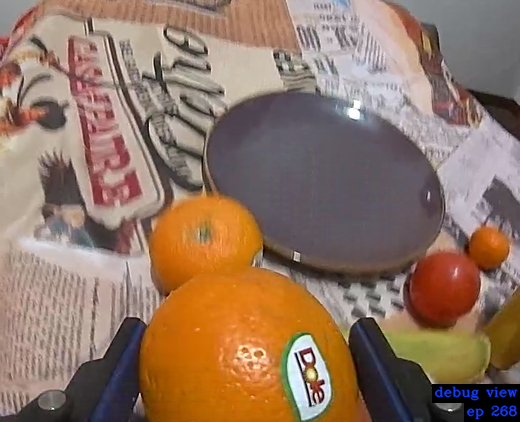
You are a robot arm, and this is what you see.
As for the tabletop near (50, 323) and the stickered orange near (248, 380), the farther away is the tabletop.
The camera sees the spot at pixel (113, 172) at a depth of 27 centimetres.
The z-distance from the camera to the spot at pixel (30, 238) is 21 centimetres.
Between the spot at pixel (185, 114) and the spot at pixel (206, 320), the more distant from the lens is the spot at pixel (185, 114).
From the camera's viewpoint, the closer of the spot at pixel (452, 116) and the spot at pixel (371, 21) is the spot at pixel (452, 116).
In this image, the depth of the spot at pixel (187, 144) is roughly 30 centimetres.
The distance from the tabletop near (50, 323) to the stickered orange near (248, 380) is 15 centimetres.
